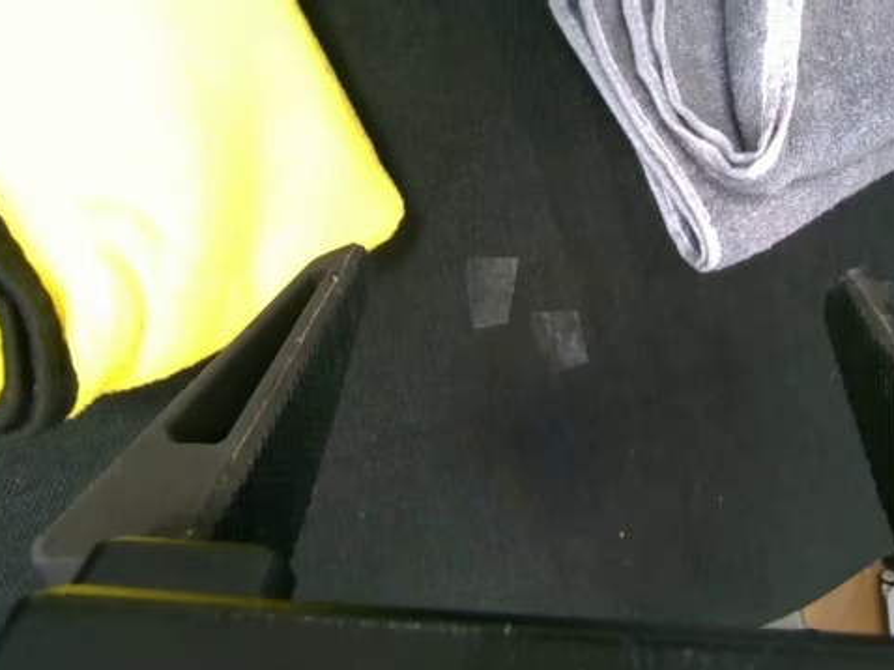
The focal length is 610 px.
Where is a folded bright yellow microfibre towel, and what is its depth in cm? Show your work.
Location: (133, 206)
Endpoints: (0, 214), (328, 67)
Size in pixels = sqrt((328 - 0)^2 + (214 - 67)^2) = 359 px
Physical size: about 9.9 cm
Distance from the camera = focal length * physical size / size in pixels = 610 * 9.9 / 359 = 16.8 cm
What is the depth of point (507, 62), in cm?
24.1
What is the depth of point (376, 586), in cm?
24.6
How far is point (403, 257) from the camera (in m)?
0.24
